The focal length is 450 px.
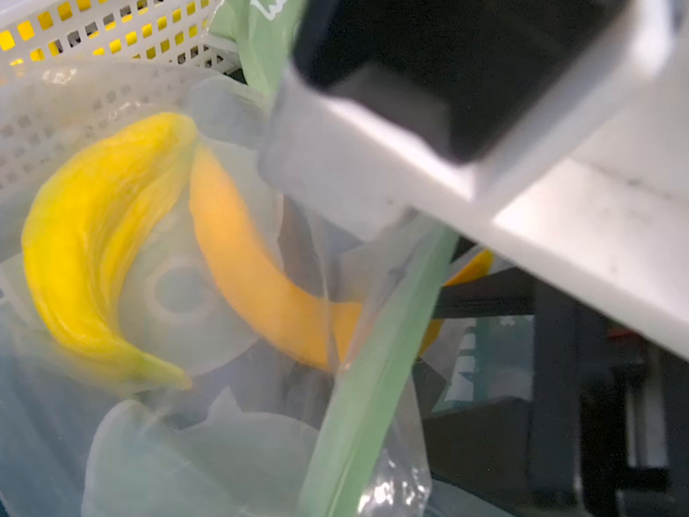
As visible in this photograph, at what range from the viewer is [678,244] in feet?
0.226

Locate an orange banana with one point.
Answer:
[257,272]

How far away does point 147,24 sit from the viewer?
273 mm

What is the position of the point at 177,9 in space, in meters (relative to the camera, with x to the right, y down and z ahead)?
(-0.099, -0.134, 0.281)

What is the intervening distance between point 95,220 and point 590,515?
20.2 centimetres

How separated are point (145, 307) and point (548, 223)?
193mm

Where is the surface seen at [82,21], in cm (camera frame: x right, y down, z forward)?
(-13.6, -11.2, 24.4)

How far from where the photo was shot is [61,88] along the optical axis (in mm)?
252

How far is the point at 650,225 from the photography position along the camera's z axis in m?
0.067

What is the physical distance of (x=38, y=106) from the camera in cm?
24.6

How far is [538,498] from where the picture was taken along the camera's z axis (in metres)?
0.098

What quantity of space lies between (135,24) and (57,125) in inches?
2.70

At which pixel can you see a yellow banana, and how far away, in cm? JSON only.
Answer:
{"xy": [88, 245], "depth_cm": 18.8}

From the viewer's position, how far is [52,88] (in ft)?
0.817

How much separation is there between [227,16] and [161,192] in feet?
0.421

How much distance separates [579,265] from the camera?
58mm

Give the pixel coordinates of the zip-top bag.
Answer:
[11, 412]
